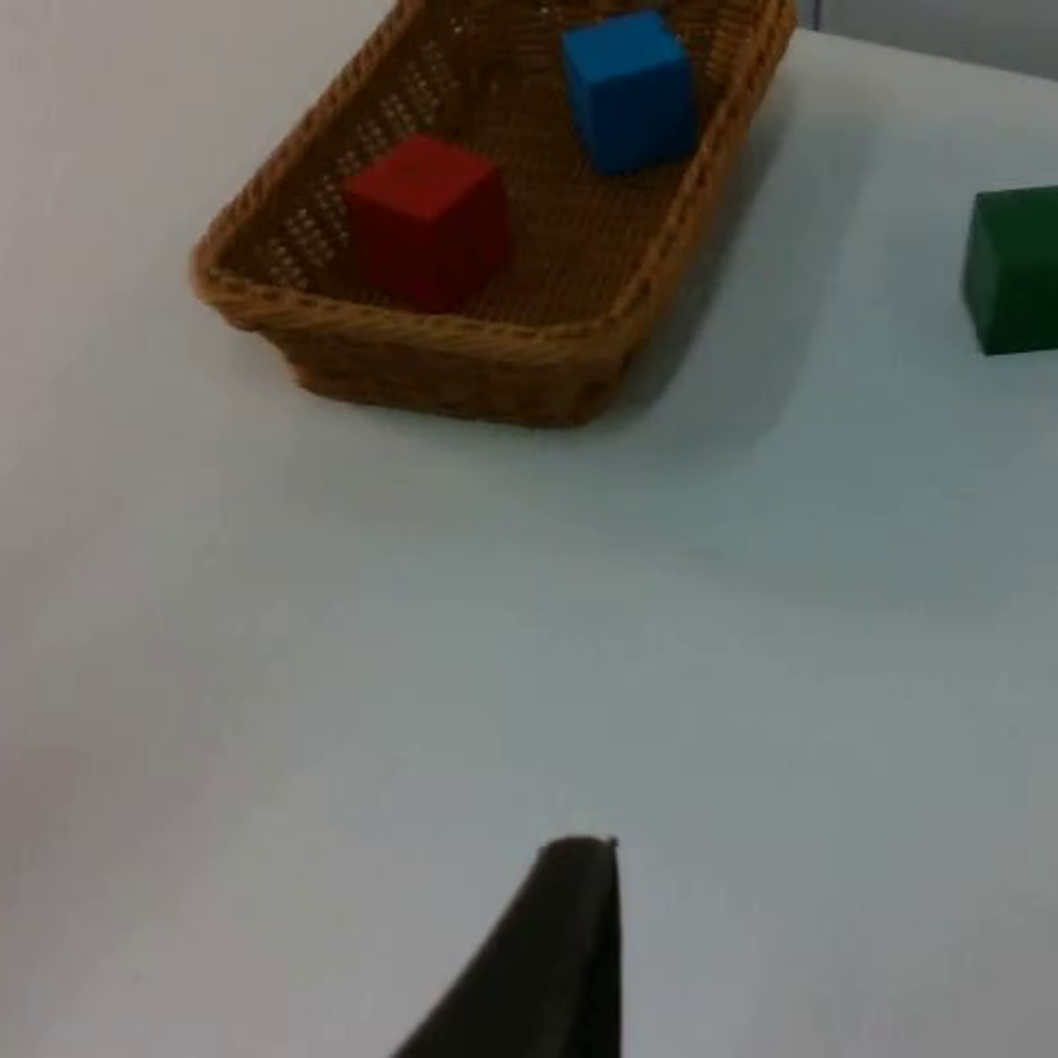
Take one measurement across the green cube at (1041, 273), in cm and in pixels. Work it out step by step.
Actual size: about 6.5 cm
Edge pixels: (1033, 188), (1048, 346)
Size in pixels = sqrt((1048 - 1033)^2 + (346 - 188)^2) = 159 px
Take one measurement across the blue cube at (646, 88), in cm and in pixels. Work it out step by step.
Actual size: about 5.9 cm
Edge pixels: (571, 107), (691, 77)
Size in pixels = sqrt((691 - 571)^2 + (107 - 77)^2) = 124 px
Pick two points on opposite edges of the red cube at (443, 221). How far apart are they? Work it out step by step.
Actual size: about 6.7 cm
Edge pixels: (353, 237), (506, 211)
Size in pixels = sqrt((506 - 353)^2 + (237 - 211)^2) = 155 px
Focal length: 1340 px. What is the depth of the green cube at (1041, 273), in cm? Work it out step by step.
Depth = focal length * actual size / size in pixels = 1340 * 6.5 / 159 = 54.8 cm
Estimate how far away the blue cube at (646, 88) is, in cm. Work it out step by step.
Depth = focal length * actual size / size in pixels = 1340 * 5.9 / 124 = 63.8 cm
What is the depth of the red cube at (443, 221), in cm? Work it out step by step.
Depth = focal length * actual size / size in pixels = 1340 * 6.7 / 155 = 57.9 cm
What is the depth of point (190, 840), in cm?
44.3
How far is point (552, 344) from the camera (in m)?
0.492
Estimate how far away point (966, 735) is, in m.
0.453
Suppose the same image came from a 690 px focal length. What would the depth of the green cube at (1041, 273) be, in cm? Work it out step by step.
Depth = focal length * actual size / size in pixels = 690 * 6.5 / 159 = 28.2 cm
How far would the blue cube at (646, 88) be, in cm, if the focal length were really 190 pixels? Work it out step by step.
Depth = focal length * actual size / size in pixels = 190 * 5.9 / 124 = 9.0 cm
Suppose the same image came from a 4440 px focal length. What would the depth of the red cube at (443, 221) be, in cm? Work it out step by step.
Depth = focal length * actual size / size in pixels = 4440 * 6.7 / 155 = 191.9 cm
